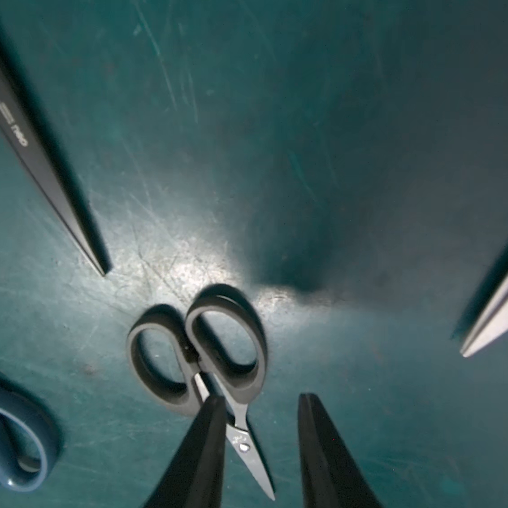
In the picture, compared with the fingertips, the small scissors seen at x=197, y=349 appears higher.
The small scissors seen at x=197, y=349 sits 42mm from the gripper's fingertips.
